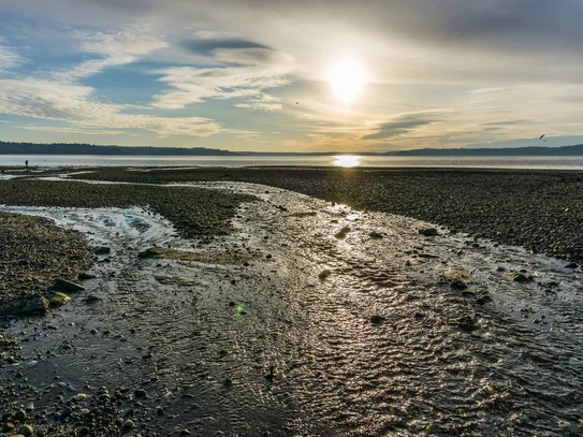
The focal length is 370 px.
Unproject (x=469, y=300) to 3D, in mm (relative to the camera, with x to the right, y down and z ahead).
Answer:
(6217, 2846, 12707)

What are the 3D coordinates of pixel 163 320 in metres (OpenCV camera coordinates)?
(-3.91, 3.13, 11.40)

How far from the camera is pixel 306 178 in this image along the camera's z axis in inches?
2678

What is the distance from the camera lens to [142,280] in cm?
1507

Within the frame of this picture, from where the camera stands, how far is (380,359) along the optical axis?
30.2 ft

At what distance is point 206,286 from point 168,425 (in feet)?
25.4

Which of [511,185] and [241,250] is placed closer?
[241,250]

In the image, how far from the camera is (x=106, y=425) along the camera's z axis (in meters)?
6.84

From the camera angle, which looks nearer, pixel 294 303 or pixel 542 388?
pixel 542 388

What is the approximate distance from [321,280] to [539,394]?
8.41 metres

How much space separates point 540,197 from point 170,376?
38.2m

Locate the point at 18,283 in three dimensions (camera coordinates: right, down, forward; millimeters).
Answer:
(-9991, 2403, 13779)

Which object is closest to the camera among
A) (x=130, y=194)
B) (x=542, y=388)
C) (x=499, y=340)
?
(x=542, y=388)

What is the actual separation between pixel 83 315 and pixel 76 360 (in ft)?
9.64

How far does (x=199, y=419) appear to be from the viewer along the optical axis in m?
7.09

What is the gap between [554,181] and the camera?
5093 centimetres

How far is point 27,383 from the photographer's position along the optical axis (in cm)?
812

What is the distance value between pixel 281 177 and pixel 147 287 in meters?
59.0

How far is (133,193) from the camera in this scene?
43.6m

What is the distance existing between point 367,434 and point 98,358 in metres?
6.68

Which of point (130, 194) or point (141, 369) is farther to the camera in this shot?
point (130, 194)

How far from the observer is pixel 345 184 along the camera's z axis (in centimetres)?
5612

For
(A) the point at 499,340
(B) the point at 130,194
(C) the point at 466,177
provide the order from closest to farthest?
(A) the point at 499,340, (B) the point at 130,194, (C) the point at 466,177
